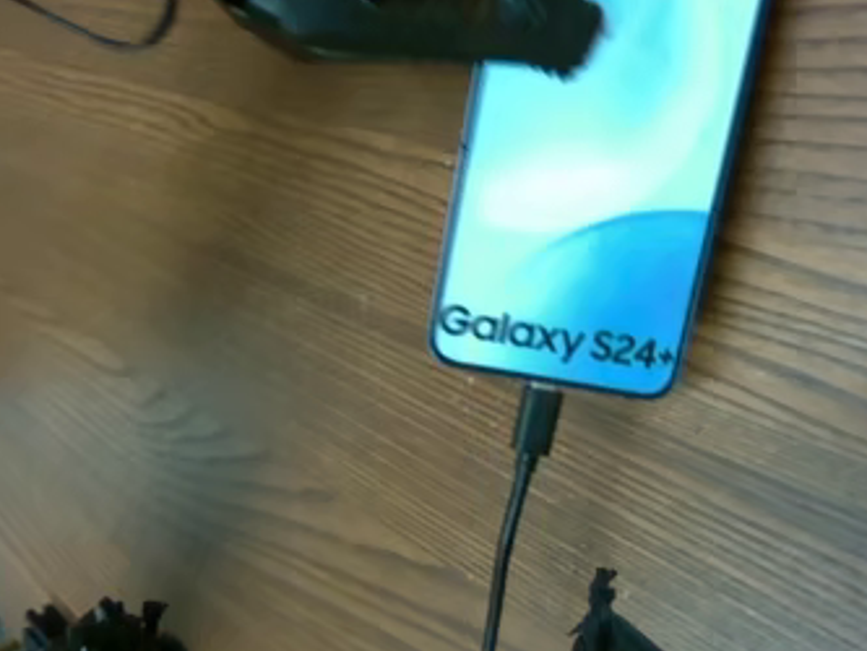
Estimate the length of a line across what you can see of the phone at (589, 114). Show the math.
Real size ≈ 7.2 cm
Endpoints: (475, 90), (732, 146)
Size in the image = √((732 - 475)² + (146 - 90)²) = 263 px
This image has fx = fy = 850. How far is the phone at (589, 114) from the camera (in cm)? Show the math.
Depth = focal length × real size / size in the image = 850 × 7.2 / 263 = 23.3 cm
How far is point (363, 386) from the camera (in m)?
0.38
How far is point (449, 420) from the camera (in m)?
0.35
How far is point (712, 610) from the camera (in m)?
0.28
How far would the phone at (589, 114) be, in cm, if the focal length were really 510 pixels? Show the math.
Depth = focal length × real size / size in the image = 510 × 7.2 / 263 = 14.0 cm
